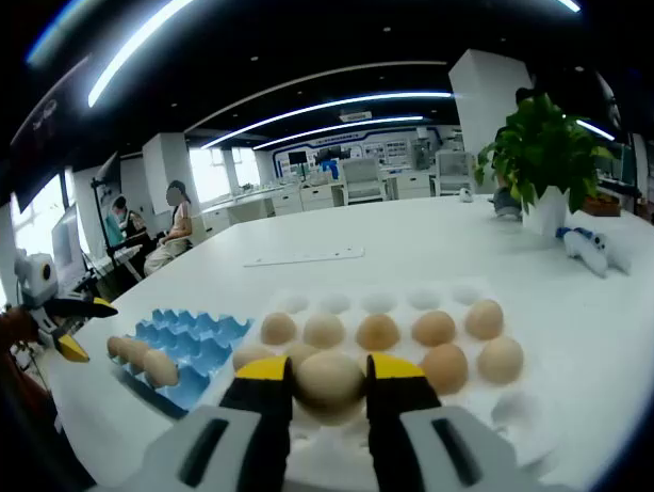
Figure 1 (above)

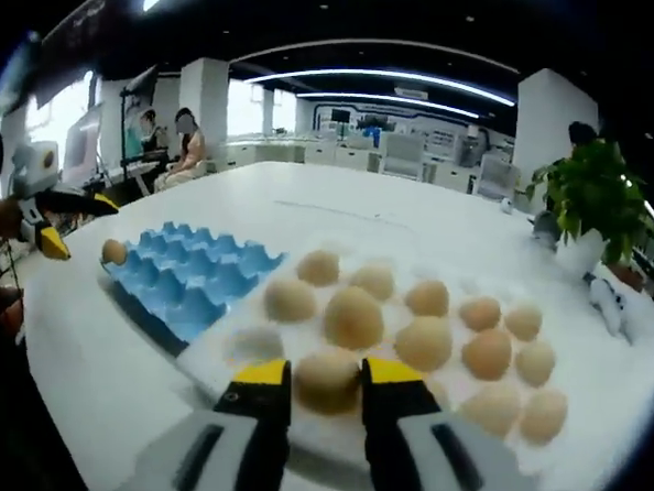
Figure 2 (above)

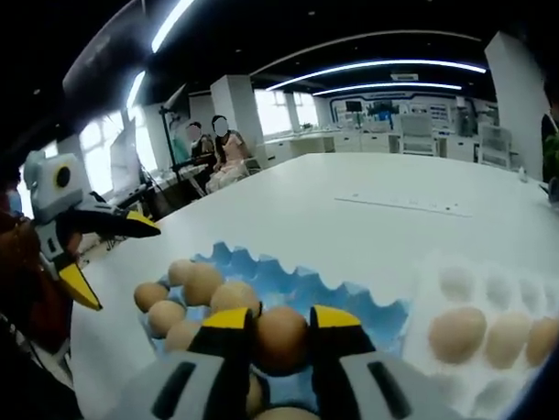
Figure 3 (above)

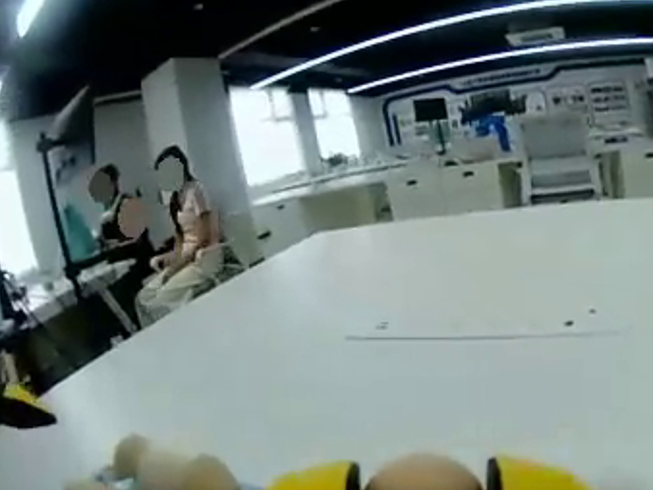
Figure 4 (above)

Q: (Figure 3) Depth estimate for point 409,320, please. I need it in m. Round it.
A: 0.1 m
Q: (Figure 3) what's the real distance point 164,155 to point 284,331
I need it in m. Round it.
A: 4.8 m
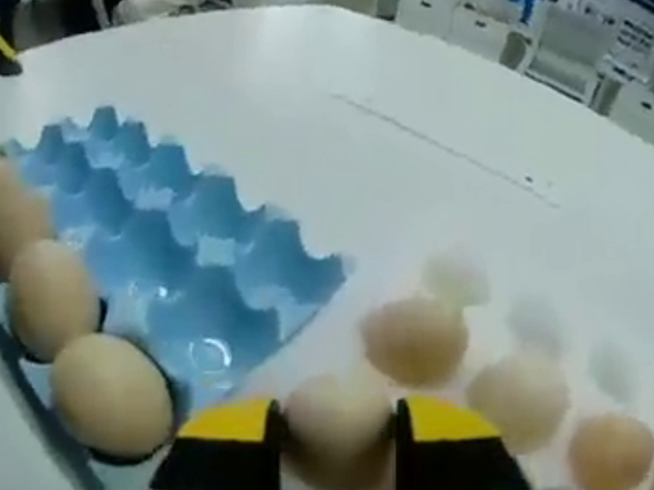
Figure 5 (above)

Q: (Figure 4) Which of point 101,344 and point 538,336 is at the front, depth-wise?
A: point 538,336
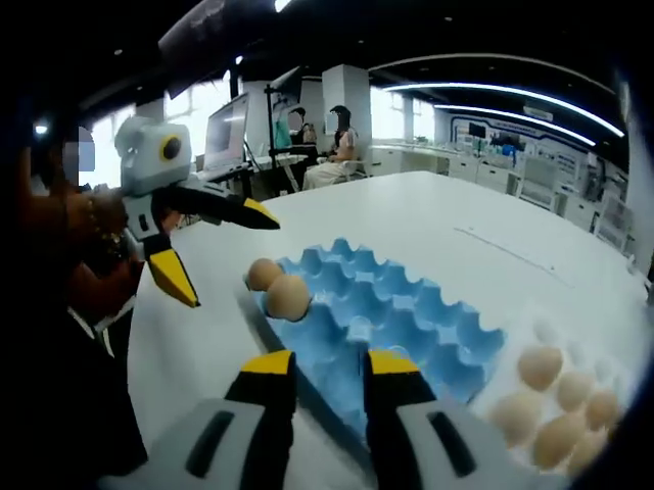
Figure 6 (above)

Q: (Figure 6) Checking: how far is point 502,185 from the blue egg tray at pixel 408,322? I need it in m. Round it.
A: 2.6 m
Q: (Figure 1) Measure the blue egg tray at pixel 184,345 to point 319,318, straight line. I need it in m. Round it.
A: 0.2 m
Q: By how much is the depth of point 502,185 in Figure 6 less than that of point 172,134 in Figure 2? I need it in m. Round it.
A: 1.9 m
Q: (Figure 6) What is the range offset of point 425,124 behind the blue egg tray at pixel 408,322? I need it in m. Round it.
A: 5.0 m
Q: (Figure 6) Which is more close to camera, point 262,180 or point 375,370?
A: point 375,370
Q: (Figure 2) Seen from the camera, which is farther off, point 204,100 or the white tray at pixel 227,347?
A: point 204,100
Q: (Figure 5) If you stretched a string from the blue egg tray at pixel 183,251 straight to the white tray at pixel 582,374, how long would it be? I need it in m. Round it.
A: 0.2 m
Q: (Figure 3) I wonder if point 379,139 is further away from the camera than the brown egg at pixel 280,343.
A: yes
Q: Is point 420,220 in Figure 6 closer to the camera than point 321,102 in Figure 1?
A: yes
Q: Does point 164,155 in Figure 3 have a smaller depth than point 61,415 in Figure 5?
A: no
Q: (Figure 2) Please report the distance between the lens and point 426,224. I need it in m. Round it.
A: 0.5 m
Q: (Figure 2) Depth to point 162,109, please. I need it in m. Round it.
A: 3.2 m
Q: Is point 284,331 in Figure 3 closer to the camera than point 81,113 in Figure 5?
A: yes
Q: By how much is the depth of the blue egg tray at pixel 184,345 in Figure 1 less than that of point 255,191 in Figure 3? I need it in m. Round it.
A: 0.3 m
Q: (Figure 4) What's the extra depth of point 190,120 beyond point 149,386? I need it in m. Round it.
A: 3.7 m
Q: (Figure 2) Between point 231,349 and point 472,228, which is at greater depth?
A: point 472,228
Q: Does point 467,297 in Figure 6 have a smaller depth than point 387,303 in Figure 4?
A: yes
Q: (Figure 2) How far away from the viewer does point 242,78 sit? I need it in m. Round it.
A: 4.5 m
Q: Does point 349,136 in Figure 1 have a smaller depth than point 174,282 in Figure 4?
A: no
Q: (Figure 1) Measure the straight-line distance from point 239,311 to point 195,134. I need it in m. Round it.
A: 5.6 m
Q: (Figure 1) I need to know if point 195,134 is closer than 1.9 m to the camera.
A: no
